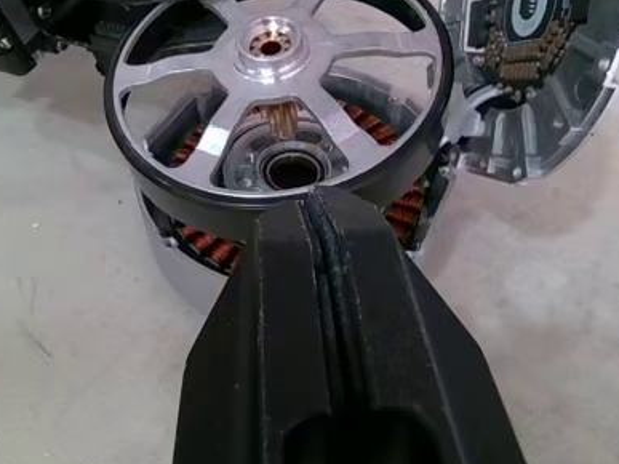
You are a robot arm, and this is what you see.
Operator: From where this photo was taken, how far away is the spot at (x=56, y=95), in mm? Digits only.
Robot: 245
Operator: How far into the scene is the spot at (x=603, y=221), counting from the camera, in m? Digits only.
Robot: 0.213
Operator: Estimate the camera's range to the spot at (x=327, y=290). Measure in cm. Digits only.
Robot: 7.4
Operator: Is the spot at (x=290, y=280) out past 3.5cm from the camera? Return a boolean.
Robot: True
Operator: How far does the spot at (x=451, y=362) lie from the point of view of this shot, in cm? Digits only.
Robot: 6.5
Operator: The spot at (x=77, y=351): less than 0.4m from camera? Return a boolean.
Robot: True
